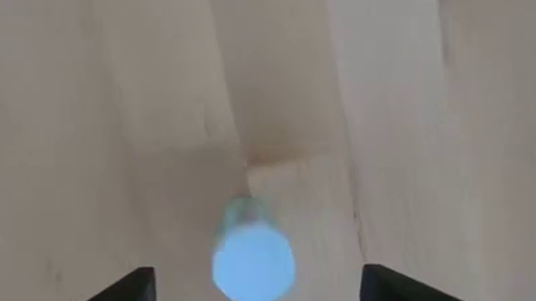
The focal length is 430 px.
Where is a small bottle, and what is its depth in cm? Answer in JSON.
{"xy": [252, 264], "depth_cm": 13.3}
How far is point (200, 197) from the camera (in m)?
0.193
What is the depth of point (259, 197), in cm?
19.3
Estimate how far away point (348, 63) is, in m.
0.181
